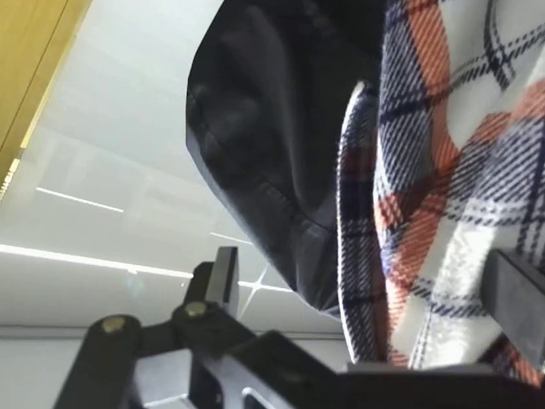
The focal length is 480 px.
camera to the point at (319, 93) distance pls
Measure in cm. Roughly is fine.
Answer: Approximately 32 cm.
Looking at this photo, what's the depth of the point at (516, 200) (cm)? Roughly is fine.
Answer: Approximately 15 cm.
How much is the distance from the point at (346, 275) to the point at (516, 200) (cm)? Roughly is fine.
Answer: Approximately 10 cm.
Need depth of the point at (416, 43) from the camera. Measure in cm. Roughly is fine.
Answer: Approximately 19 cm.
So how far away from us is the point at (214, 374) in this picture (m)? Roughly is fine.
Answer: Approximately 0.10 m.
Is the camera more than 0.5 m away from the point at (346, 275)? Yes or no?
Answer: No.
